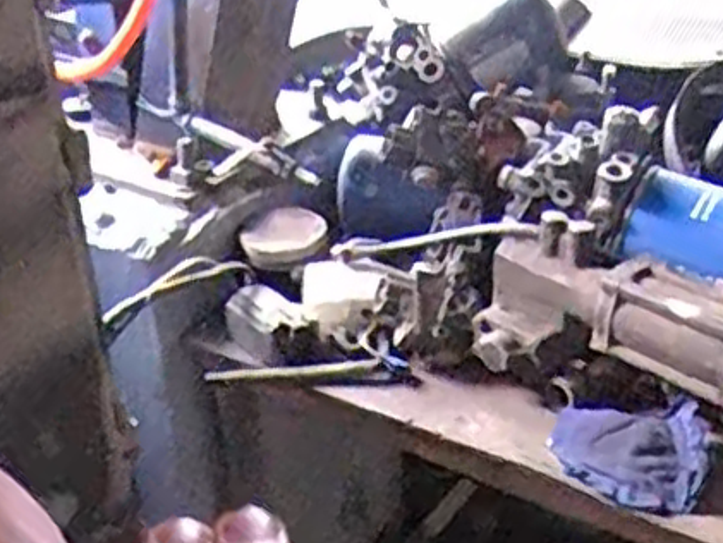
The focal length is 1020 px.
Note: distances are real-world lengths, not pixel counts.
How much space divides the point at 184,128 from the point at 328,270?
0.261 metres

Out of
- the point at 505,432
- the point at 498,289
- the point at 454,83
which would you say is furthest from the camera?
the point at 454,83

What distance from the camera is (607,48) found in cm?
160.9

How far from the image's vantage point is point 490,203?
1167 millimetres

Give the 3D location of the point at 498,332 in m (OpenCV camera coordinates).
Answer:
(0.146, 0.065, 1.074)

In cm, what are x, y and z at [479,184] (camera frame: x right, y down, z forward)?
(13.9, -10.2, 119.2)

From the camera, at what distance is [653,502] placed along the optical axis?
0.895m

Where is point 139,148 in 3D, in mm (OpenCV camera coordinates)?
(-294, -163, 1358)

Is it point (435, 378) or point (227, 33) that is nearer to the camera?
point (435, 378)

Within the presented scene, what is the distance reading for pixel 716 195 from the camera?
1.033 m

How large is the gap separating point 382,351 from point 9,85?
21.68 inches

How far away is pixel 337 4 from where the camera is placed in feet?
5.051

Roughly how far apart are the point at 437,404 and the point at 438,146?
350mm

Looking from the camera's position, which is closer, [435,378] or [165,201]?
[435,378]

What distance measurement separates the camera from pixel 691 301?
0.937 metres

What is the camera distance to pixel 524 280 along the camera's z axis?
1.078 m

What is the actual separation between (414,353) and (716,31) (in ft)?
2.461

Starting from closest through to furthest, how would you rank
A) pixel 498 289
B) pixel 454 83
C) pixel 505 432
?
pixel 505 432 → pixel 498 289 → pixel 454 83

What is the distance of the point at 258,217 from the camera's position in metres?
1.251

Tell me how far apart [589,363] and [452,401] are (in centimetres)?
14.6

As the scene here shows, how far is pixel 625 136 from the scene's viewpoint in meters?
1.088

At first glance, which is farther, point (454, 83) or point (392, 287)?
point (454, 83)

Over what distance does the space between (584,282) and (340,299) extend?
0.280 meters
